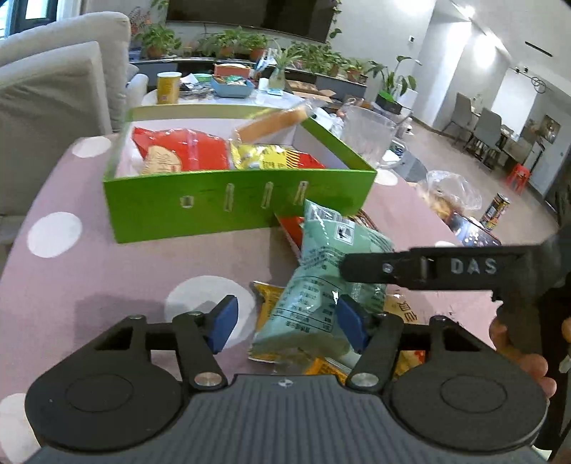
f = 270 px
Where in the image do you see a red snack bag, and how far from the camera (in centimeters)?
(178, 152), 23.8 centimetres
I want to know how far the mint green snack bag is from the camera.
15.7 centimetres from the camera.
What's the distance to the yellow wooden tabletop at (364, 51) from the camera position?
I can't answer that: there isn't a yellow wooden tabletop in the photo.
Point to the green box, then give the depth in centimeters.
(235, 211), 24.6 centimetres
Give the pixel coordinates of the pink tabletop.
(89, 271)
